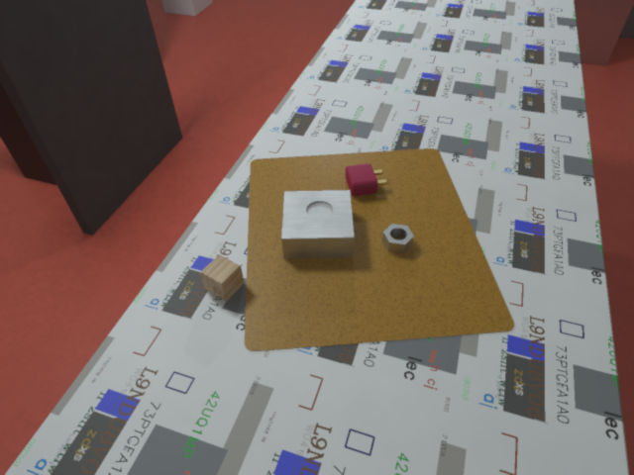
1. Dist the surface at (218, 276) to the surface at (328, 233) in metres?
0.134
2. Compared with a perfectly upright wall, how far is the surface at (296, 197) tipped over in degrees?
90
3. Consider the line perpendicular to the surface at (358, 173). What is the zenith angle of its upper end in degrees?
0
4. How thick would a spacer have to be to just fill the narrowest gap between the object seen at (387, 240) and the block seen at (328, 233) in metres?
0.037
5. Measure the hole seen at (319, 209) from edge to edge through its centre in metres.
0.033
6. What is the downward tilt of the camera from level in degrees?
46
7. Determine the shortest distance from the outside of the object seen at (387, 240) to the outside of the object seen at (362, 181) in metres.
0.073
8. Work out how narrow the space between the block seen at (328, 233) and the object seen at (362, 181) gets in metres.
0.024
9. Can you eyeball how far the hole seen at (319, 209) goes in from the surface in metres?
0.003
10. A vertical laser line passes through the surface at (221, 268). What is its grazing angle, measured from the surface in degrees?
90
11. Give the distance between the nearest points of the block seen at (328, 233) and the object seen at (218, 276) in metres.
0.056
